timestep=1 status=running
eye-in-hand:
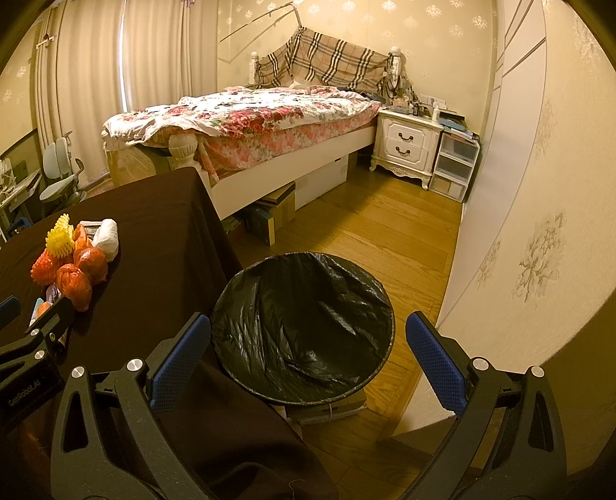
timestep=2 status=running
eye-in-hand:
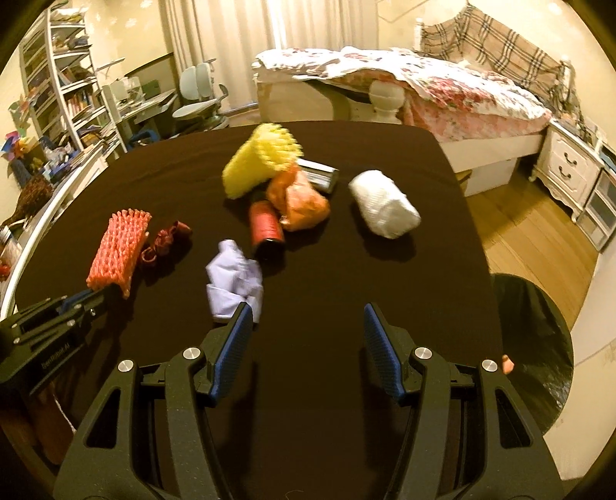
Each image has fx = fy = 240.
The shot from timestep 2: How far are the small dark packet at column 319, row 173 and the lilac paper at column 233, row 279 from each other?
0.13 metres
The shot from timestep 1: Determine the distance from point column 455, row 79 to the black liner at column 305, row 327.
2.19 metres
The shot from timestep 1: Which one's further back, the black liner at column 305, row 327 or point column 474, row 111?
point column 474, row 111
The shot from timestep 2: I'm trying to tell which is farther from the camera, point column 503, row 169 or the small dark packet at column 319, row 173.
point column 503, row 169
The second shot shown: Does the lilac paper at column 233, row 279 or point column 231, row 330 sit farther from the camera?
the lilac paper at column 233, row 279
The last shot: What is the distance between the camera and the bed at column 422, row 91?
0.46 metres
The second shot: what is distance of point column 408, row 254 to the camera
0.17 metres
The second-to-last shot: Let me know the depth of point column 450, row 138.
1.39 metres
